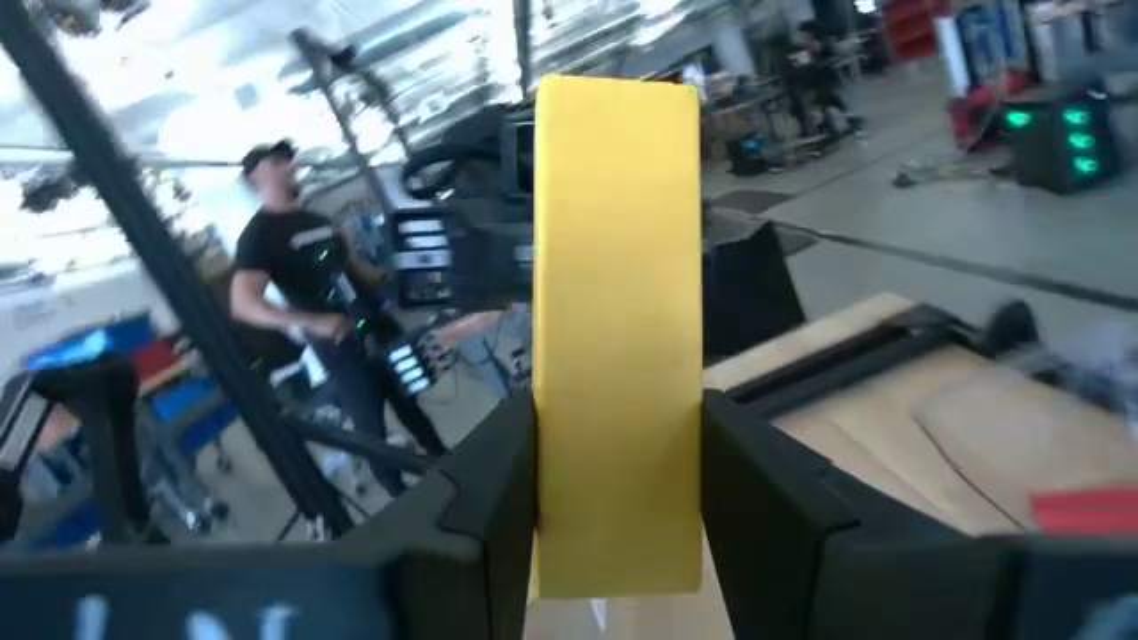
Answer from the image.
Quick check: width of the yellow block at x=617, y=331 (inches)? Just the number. 1.1
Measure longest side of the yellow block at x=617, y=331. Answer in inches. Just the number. 3.4
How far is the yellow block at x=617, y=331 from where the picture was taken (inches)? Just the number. 3.7
